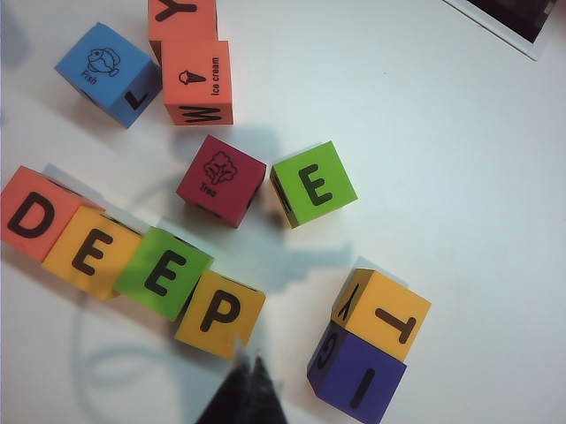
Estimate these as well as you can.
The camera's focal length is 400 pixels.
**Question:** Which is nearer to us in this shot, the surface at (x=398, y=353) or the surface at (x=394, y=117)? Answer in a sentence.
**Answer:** Between the surface at (x=398, y=353) and the surface at (x=394, y=117), the one more in the foreground is the surface at (x=398, y=353).

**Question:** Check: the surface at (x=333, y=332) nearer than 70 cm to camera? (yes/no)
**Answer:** yes

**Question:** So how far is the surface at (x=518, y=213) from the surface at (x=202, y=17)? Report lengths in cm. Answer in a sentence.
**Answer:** The straight-line distance between the surface at (x=518, y=213) and the surface at (x=202, y=17) is 32.7 cm.

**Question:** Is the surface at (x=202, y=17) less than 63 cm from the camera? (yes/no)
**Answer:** yes

